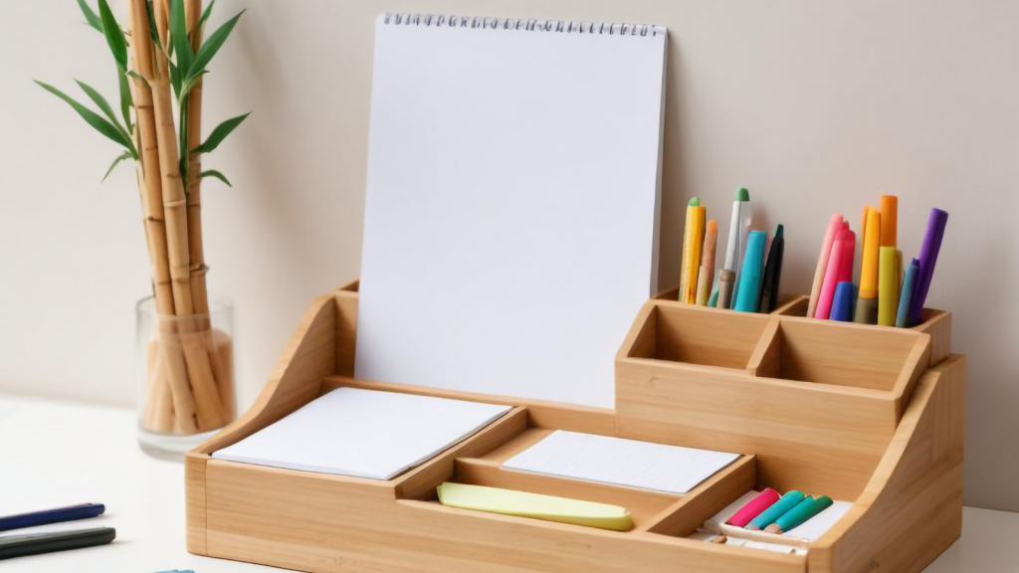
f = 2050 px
Give the 3D distance separating the colorful marker seen at (x=927, y=262) and pixel (x=59, y=384). Reply in plain English.
Roughly 0.67 meters in a straight line.
Looking at this photo, what's the depth of the small white notepad seen at (x=363, y=434)? Reply in plain English.
Roughly 1.23 meters.
How long would a straight line from the spiral notepad seen at (x=509, y=201) to the small white notepad seen at (x=363, y=434) be? Reply in plain English.
About 0.18 meters apart.
In terms of distance to the camera, which is greater: the marker lying flat seen at (x=534, y=506) or the glass vase? Reply in plain English.
My answer is the glass vase.
